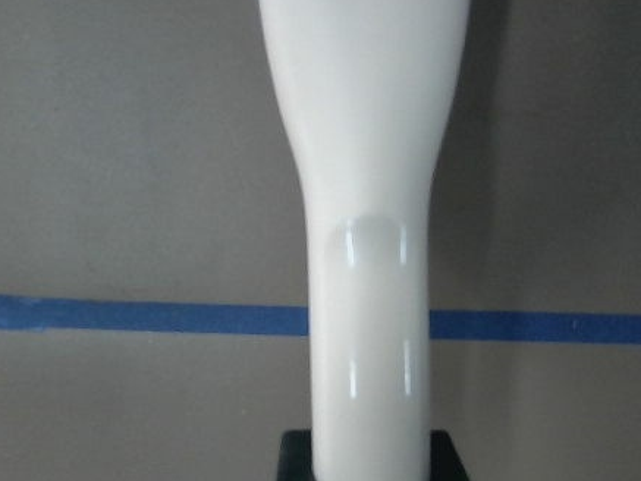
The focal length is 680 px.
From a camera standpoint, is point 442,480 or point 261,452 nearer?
point 442,480

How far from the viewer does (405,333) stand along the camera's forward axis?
12.3 centimetres

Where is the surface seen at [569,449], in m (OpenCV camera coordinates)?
(0.079, 0.066, 0.217)

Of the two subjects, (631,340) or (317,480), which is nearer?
(317,480)

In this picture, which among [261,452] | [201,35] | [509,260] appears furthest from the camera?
[261,452]

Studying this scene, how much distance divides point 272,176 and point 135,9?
0.054 metres

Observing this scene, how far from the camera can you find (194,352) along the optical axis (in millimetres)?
204

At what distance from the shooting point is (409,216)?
0.401 feet

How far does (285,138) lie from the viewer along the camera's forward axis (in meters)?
0.179

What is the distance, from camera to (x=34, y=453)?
8.60 inches

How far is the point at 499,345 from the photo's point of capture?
20.3 centimetres

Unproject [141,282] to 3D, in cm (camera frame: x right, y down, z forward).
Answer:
(-5.1, 1.2, 19.5)

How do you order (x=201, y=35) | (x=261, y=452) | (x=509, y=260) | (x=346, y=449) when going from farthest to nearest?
1. (x=261, y=452)
2. (x=509, y=260)
3. (x=201, y=35)
4. (x=346, y=449)

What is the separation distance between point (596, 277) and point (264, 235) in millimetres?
96

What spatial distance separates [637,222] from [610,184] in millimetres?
14

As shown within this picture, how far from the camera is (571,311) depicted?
0.651 feet

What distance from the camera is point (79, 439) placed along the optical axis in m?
0.216

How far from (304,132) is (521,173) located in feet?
0.274

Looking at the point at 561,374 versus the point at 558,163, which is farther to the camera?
the point at 561,374

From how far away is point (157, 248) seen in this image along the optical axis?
191 mm

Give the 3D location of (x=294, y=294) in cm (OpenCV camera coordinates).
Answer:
(-0.8, 1.5, 19.7)

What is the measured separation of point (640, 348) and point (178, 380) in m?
0.139

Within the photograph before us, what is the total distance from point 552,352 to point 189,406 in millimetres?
111
